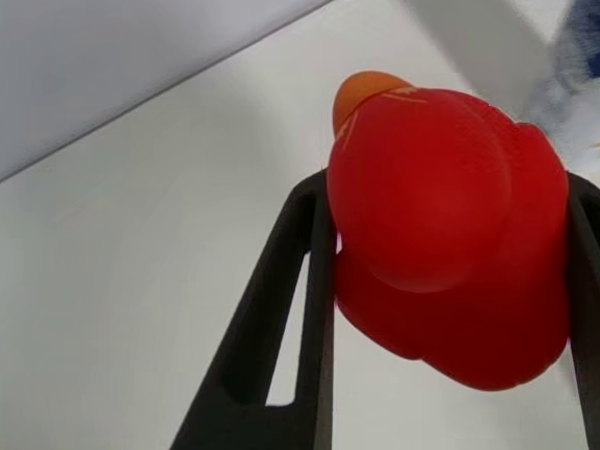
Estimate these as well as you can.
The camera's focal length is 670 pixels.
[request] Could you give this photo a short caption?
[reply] Toy held in a gripper
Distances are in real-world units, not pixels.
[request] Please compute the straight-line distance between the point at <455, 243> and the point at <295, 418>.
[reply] About 3 cm apart.
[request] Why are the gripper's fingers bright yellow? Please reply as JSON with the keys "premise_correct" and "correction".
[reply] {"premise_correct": false, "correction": "The gripper's fingers are black, not bright yellow."}
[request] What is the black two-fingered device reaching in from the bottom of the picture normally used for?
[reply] It is normally used to grasp and hold objects so they can be picked up and moved.
